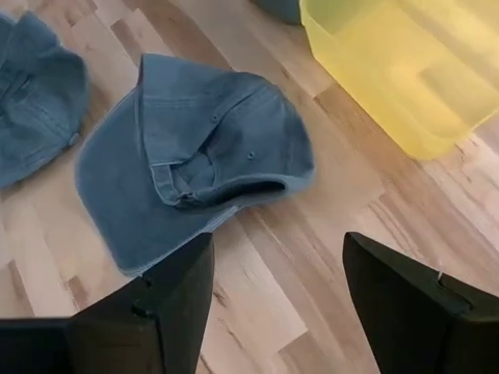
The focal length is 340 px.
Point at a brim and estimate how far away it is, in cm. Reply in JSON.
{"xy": [146, 228], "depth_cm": 32.5}
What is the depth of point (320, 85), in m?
0.348
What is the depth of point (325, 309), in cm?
28.7
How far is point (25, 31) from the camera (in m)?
0.354
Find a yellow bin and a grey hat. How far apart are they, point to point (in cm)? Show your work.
Yellow bin: at (435, 60), depth ≈ 33.0 cm
Grey hat: at (197, 152), depth ≈ 34.3 cm
Offset across the image ≈ 25.3 cm
Depth offset = 34.3 − 33.0 = 1.3 cm
Straight-line distance = √(offset across the image² + depth offset²) = √(25.3² + 1.3²) = 25.3 cm
